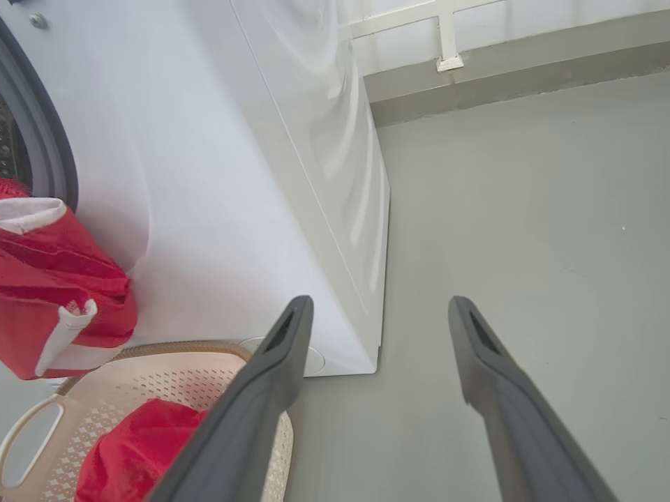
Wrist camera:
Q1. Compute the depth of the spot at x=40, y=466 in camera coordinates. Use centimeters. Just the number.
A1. 39.2

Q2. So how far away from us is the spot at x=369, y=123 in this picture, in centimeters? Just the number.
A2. 62.3

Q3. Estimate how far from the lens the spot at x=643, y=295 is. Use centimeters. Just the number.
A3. 40.8

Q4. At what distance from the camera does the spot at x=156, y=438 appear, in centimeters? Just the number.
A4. 35.3

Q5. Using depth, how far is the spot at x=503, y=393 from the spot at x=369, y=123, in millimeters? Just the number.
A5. 612

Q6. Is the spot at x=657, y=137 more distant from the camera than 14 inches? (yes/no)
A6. yes

